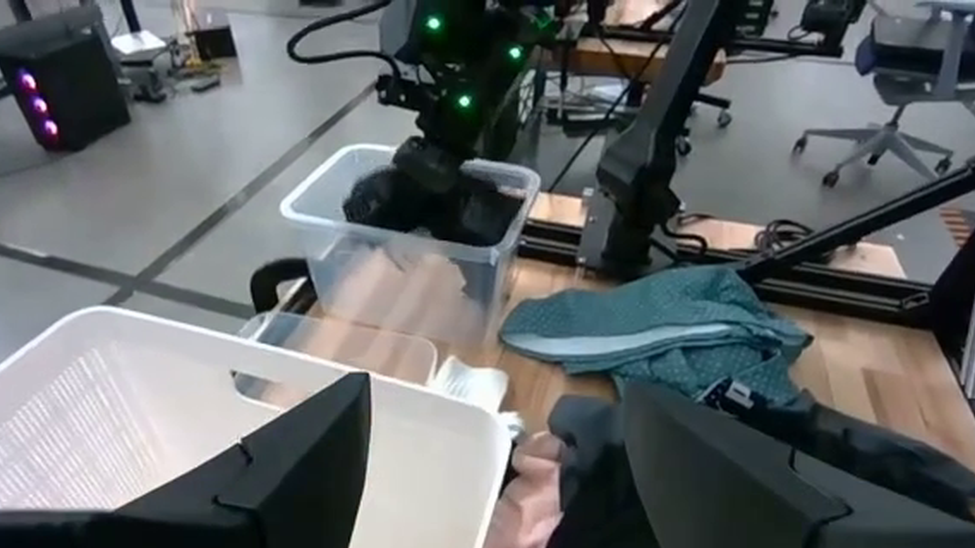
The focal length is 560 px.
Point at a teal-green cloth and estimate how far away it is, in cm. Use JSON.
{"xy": [678, 328], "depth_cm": 59.8}
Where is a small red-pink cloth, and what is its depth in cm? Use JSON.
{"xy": [526, 509], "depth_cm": 48.7}
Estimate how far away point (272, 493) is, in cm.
6.2
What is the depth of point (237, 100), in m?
3.566
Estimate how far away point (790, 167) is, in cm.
290.8
